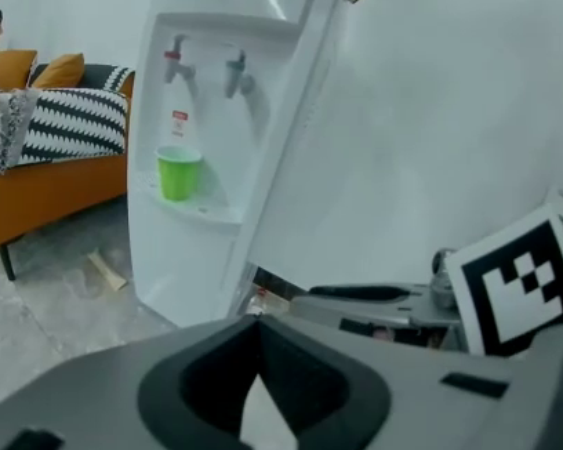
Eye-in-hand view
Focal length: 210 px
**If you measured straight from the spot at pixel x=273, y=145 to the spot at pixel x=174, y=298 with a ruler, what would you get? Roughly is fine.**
Approximately 454 mm.

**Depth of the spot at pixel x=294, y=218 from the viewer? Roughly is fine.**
635 mm or so.

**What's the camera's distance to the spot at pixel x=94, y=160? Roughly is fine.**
517 mm.

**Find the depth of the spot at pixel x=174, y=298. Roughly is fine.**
481 mm.

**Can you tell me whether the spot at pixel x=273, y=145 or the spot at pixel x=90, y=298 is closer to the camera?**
The closer one is the spot at pixel x=273, y=145.

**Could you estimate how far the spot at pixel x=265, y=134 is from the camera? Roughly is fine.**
Maybe 282 mm.

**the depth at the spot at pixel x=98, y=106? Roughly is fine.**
About 438 mm from the camera.

